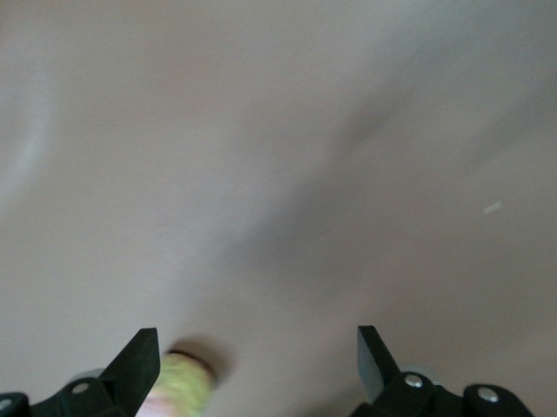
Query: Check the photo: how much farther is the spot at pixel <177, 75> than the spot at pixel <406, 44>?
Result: 4.2 centimeters
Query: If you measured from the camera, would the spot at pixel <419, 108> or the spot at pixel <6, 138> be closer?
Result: The spot at pixel <419, 108>
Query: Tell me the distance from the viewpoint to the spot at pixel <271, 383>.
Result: 35.8 centimeters
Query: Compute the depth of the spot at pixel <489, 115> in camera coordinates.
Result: 21.6 centimeters
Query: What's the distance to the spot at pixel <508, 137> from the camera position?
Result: 21.8 centimeters
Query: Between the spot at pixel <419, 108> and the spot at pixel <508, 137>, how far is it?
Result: 6.0 centimeters
